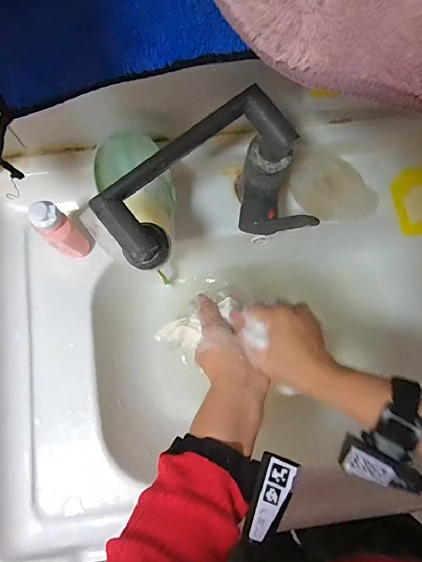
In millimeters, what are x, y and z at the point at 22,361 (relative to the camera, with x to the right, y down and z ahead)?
(-224, 96, 478)

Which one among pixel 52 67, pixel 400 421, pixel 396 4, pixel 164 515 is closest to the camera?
pixel 396 4

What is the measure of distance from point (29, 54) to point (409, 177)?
0.470m

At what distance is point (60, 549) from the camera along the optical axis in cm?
43.2

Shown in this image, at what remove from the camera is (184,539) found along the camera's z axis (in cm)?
29.1

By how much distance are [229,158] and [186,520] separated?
0.415 m

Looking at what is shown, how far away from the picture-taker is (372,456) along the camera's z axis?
36.4 centimetres

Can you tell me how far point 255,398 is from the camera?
1.253 feet

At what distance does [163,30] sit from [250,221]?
10.29 inches

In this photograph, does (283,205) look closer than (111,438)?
No

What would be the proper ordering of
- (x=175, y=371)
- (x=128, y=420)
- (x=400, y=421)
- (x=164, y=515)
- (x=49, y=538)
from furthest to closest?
(x=175, y=371) → (x=128, y=420) → (x=49, y=538) → (x=400, y=421) → (x=164, y=515)

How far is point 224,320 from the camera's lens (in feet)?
1.433

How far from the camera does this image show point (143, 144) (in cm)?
45.6

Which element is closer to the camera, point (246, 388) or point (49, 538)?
point (246, 388)

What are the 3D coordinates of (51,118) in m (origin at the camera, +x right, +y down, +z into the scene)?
(-0.178, -0.181, 0.447)

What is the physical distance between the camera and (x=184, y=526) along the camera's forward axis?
29.6 centimetres

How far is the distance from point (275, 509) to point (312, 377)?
0.116m

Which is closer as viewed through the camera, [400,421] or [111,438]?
[400,421]

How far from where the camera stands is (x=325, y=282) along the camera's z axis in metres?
0.600

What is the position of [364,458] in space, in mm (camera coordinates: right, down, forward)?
(140, 161, 365)

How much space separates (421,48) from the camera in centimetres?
15.0

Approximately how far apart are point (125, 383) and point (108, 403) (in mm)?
41

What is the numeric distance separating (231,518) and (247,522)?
0.060ft
